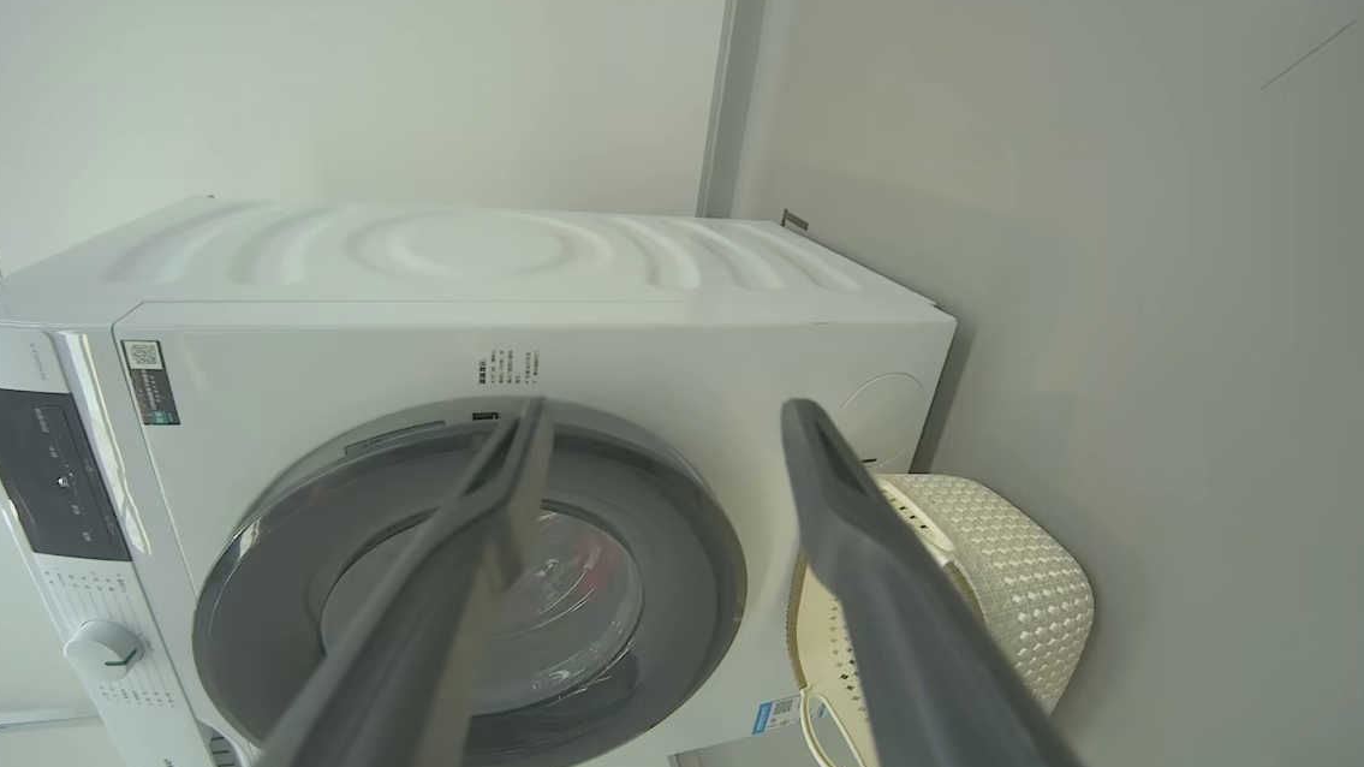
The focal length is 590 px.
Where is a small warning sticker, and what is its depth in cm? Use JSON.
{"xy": [146, 357], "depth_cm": 38.8}
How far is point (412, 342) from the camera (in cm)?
43.6
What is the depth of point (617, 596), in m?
0.621
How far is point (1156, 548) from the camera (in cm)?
40.7
